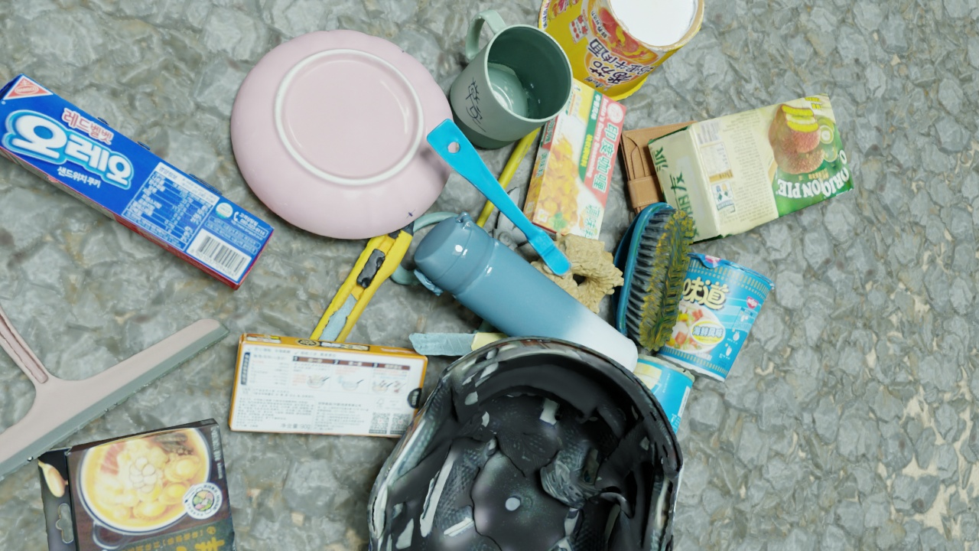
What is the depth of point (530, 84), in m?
0.590
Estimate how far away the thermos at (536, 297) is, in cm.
61.4
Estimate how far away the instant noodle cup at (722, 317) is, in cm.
70.9
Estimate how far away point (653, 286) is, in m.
0.660
